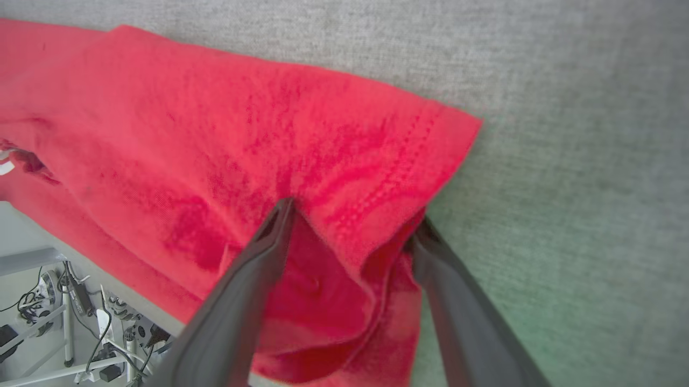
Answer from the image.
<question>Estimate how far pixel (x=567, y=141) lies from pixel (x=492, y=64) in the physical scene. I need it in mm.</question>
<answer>26 mm</answer>
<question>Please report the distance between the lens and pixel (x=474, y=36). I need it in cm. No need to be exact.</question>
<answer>6 cm</answer>
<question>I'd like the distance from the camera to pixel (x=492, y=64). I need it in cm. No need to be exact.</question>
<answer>6 cm</answer>
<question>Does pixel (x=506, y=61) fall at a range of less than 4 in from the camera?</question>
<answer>yep</answer>
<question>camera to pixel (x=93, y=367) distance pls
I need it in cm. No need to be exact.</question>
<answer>78 cm</answer>
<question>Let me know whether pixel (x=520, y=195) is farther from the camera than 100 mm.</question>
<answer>nope</answer>
